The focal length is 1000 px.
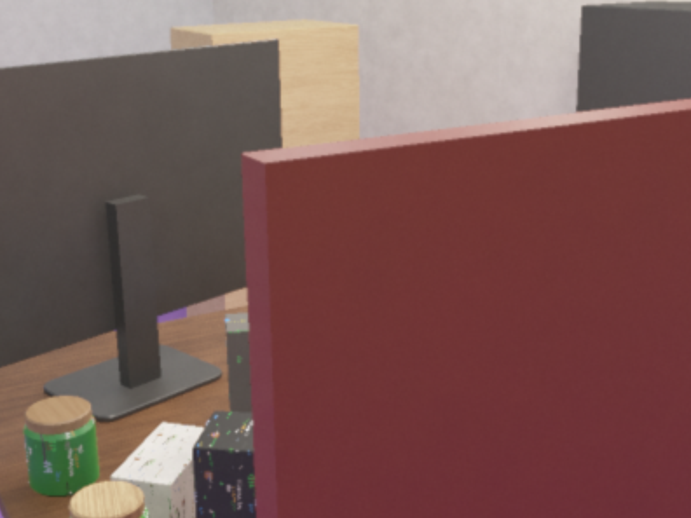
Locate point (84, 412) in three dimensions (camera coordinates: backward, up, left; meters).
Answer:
(-1.151, -0.177, 0.302)

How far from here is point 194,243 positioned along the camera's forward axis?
148.4 centimetres

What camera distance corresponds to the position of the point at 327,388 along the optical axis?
0.378 metres

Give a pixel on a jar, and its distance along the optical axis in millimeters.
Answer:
(61, 445), 1131 millimeters

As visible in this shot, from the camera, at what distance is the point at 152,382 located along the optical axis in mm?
1435

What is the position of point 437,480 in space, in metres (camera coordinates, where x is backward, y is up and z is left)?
(-0.418, -0.091, -0.037)

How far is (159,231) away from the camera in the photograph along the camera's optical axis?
143.1cm

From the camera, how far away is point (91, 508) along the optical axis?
868 millimetres

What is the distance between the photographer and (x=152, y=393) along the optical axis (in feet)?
4.597

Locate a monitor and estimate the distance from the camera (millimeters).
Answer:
(75, 210), 1320 millimeters

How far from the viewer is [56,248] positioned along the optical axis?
1.310 m

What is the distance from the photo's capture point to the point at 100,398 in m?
1.386
